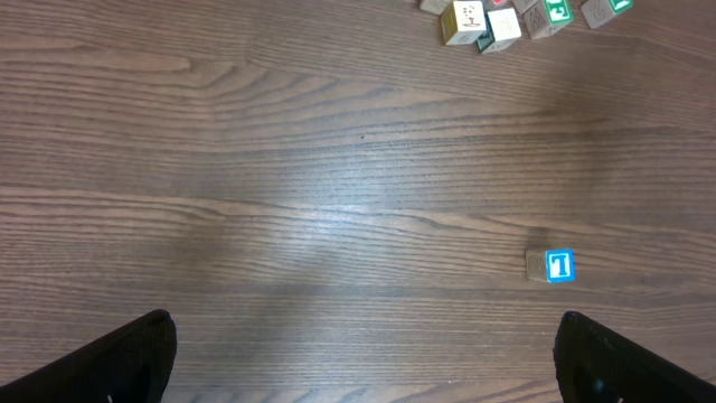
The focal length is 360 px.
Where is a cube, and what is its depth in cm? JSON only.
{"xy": [503, 33], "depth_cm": 35.1}
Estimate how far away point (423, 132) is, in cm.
35.8
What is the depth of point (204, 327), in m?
0.304
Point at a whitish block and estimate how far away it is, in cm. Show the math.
Location: (463, 16)
Endpoints: (441, 22), (484, 22)
Apparent span = 484 - 441 = 43 px
Actual span ≈ 4.2 cm
Depth = focal length × actual span / apparent span = 360 × 4.2 / 43 = 35.2 cm
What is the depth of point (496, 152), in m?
0.374
